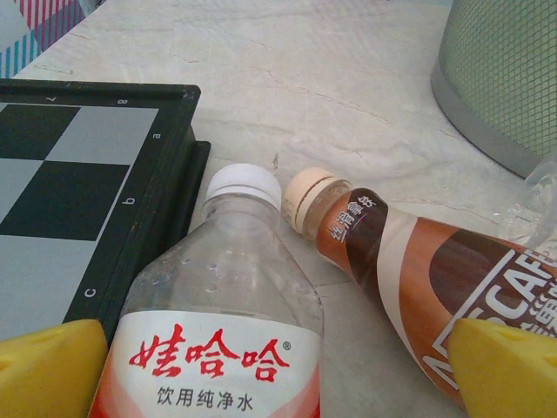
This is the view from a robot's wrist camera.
[request] Estimate how far the brown coffee bottle sits to the left or right of the gripper tips. A rough figure will do. Don't use digits.
[reply] Five centimetres to the right
[request] How much must you move, and which ways, to put your fingers on the chessboard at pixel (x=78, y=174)? A rough figure will do. Don't use digits.
[reply] Eight centimetres to the left / two centimetres up / seven centimetres forward
[request] How far to go forward till I'm level with the brown coffee bottle? A rough figure will do. Don't use digits.
[reply] Three centimetres
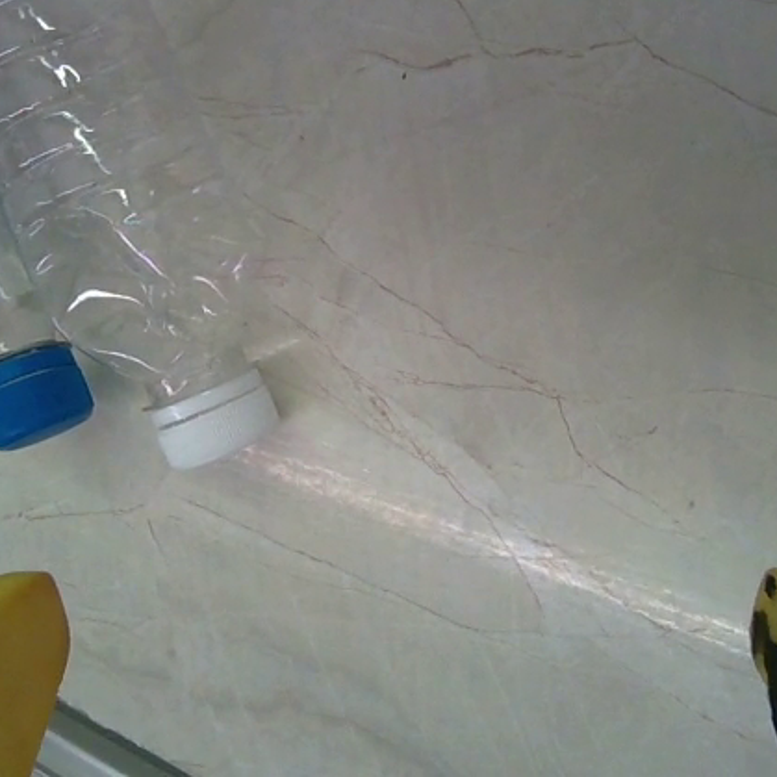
[request] Estimate how far the white cap at pixel (x=216, y=421) sits to the left or right of the gripper tips. A rough figure will do. Don't use digits.
[reply] Five centimetres to the left
[request] How far to go forward till I'm level with the white cap at pixel (x=216, y=421)? A rough figure will do. Don't use digits.
[reply] Nine centimetres
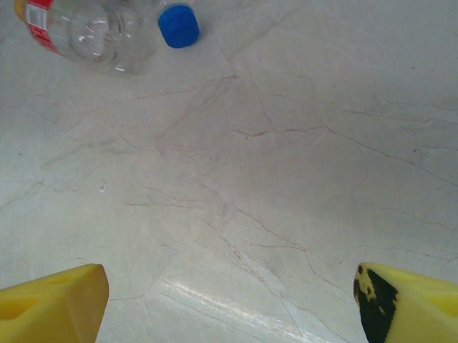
[request] Estimate how far the red-labelled bottle at pixel (x=86, y=28) sits to the left or right of the gripper tips. A rough figure will do. Don't use digits.
[reply] Eleven centimetres to the left
[request] How far to go forward till I'm level with the blue cap at pixel (x=179, y=25)? A rough figure will do. Don't use digits.
[reply] Eighteen centimetres
